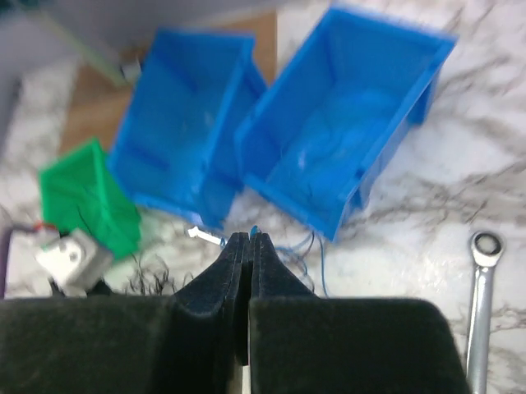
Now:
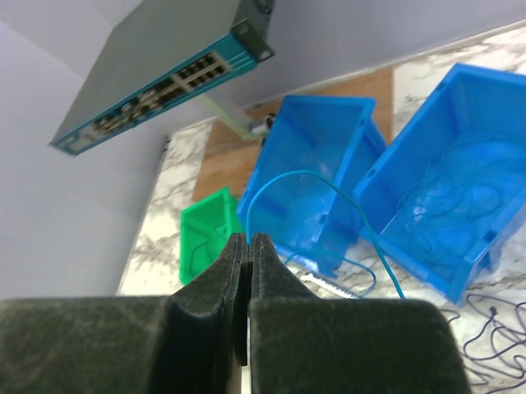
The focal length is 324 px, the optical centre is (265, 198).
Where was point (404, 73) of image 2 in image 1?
[287, 19]
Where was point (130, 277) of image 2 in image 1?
out of view
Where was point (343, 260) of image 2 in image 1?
[230, 211]
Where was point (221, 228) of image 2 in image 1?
[93, 187]
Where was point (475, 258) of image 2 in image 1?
[347, 195]
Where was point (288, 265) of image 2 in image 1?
[174, 221]
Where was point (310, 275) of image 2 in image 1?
[195, 228]
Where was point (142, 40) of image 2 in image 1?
out of view
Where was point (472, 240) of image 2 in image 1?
[347, 182]
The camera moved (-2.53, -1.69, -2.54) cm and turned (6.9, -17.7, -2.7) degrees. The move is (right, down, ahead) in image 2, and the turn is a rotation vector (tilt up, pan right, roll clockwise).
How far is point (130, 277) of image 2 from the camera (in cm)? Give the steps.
In image 1: out of view, so can't triangulate
Estimated depth ≈ 76.3 cm
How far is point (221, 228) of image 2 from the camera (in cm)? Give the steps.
In image 1: (93, 187)
Lens distortion: small
With the camera's turn undone = (93, 187) rotated by (-6.9, 17.7, 2.7) degrees = (206, 220)
Shift in x = 206 - 221 = -15 px
Pixels from centre = 206 - 265 = -59 px
Depth = (focal length * move right - pixels from centre * move ahead) / shift = (324 * (-2.53) - (-59) * (-2.54)) / (-15) = (-819.72 - 149.86) / (-15) = -969.58 / (-15) = 64.6 cm
